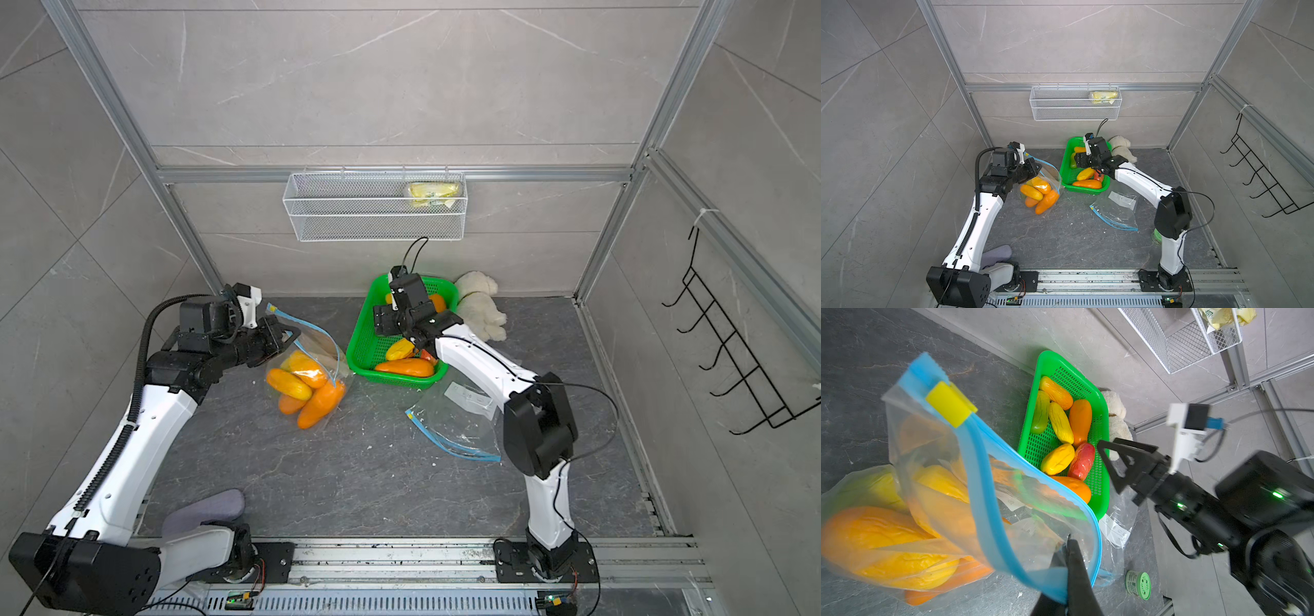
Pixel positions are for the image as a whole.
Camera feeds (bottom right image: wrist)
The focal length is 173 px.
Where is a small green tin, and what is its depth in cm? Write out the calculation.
Pixel: (1138, 585)
Edge pixels: (1124, 583), (1151, 587)
Span in pixels = √((1151 − 1124)² + (587 − 583)²) = 27 px
Real span ≈ 8.4 cm
Depth = focal length × real span / span in pixels = 173 × 8.4 / 27 = 53.8 cm
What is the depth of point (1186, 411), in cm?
21.7
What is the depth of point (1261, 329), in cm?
45.3
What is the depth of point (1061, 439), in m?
0.48
